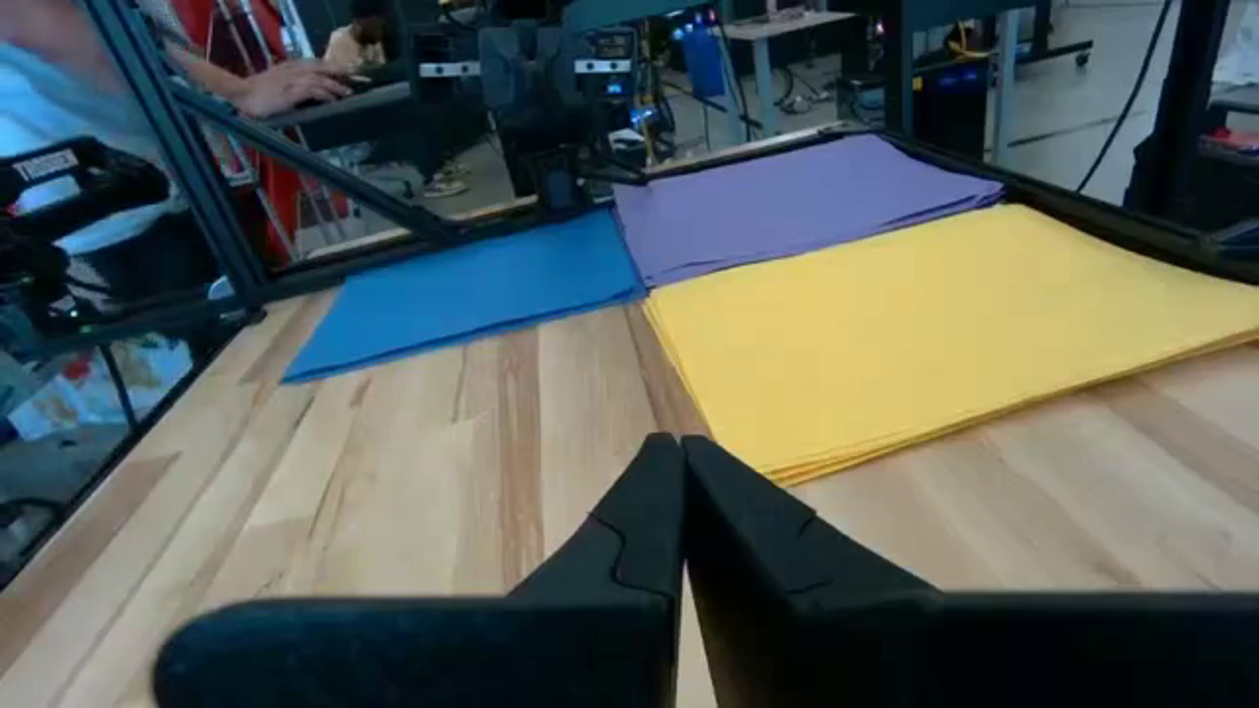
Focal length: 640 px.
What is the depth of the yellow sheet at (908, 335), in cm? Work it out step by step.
Physical size ≈ 30.5 cm
Edges: (692, 395), (1169, 265)
Size in pixels = √((1169 - 692)² + (395 - 265)²) = 494 px
Depth = focal length · physical size / size in pixels = 640 · 30.5 / 494 = 39.5 cm
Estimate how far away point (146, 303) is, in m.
0.745
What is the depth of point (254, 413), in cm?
48.8
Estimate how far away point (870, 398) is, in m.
0.341
